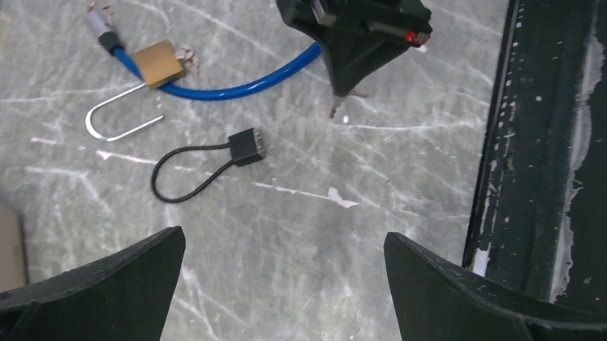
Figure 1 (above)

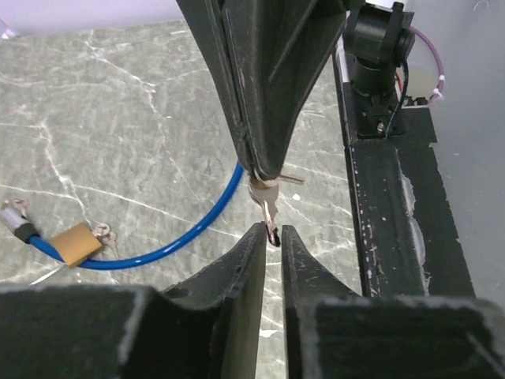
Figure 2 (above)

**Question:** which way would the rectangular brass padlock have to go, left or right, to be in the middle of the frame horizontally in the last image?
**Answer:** right

